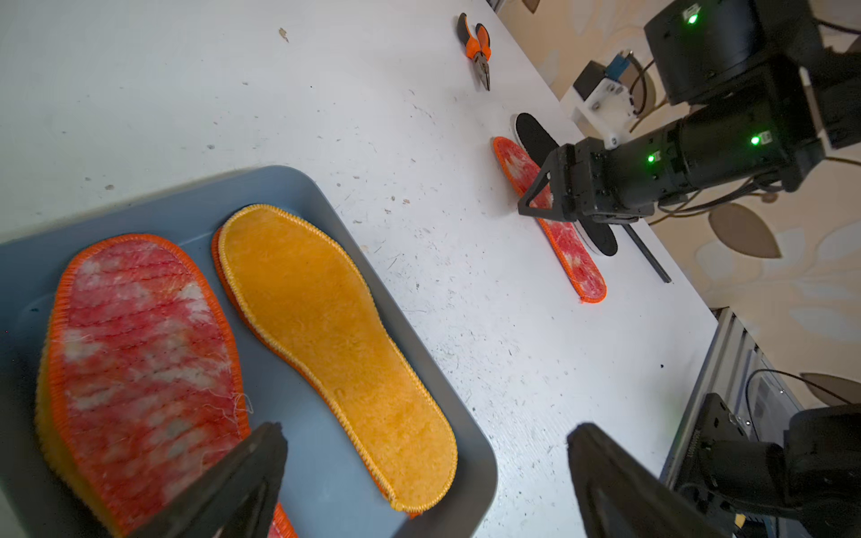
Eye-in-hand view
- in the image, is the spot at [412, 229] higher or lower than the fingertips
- higher
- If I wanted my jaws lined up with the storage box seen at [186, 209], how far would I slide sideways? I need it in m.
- 0.160 m left
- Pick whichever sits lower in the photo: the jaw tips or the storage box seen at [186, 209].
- the jaw tips
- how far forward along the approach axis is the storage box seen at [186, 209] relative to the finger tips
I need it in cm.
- around 13.0 cm
